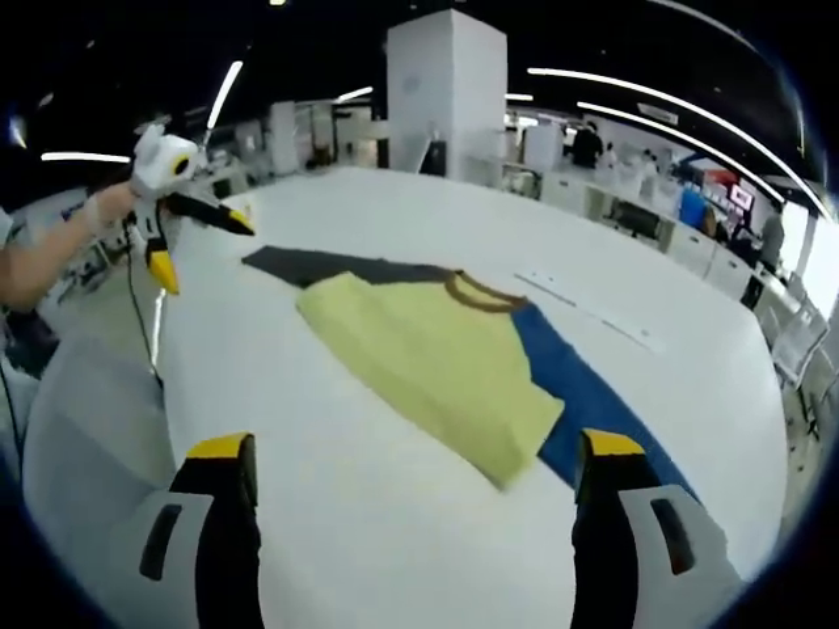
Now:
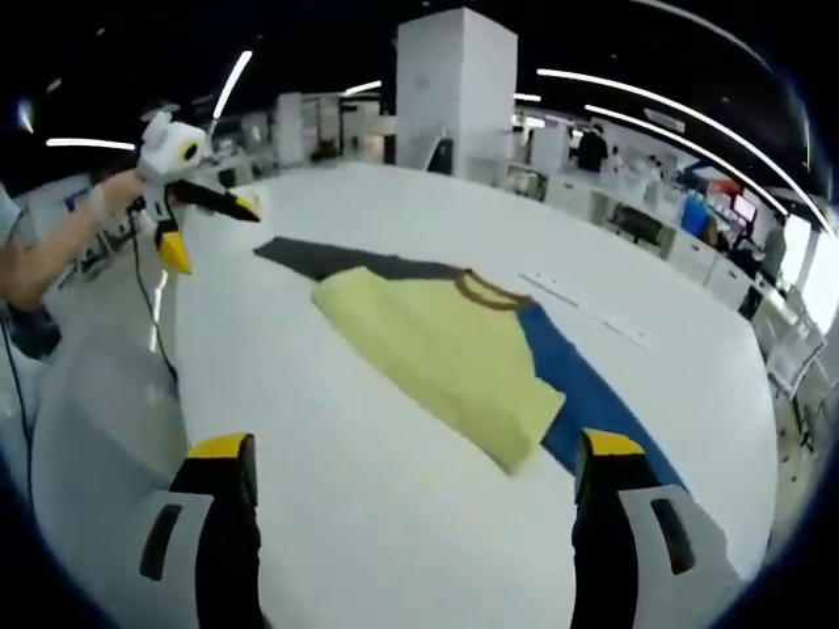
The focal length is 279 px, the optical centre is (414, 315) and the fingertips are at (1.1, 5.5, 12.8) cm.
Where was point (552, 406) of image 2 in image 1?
[550, 415]
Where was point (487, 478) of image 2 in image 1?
[479, 493]
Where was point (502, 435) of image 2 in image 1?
[493, 446]
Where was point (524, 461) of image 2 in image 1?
[518, 476]
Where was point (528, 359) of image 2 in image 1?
[524, 362]
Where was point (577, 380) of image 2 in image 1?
[576, 382]
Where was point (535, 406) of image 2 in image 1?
[531, 415]
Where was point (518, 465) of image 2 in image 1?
[511, 480]
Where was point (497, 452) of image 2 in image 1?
[488, 466]
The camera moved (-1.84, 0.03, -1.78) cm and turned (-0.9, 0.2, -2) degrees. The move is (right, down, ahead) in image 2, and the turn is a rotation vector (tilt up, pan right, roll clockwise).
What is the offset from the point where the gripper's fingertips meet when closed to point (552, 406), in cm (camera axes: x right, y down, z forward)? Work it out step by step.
Match in image 1: (550, 415)
Lens distortion: too large to triangulate
Depth ≈ 25.0 cm
Right of the camera ≈ 14.1 cm
Down from the camera ≈ 9.4 cm
From the fingertips = (right, down, depth) - fingertips = (14.1, 9.4, 25.0) - (1.1, 5.5, 12.8) = (13.0, 3.9, 12.2) cm
Would closing now pinch that exact spot? no
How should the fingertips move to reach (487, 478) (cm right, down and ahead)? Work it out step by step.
Match in image 1: (479, 493)
Lens distortion: too large to triangulate
Depth ≈ 20.9 cm
Right of the camera ≈ 6.3 cm
Down from the camera ≈ 14.4 cm
From the fingertips = (right, down, depth) - fingertips = (6.3, 14.4, 20.9) - (1.1, 5.5, 12.8) = (5.2, 8.9, 8.1) cm
Would closing now pinch that exact spot? no
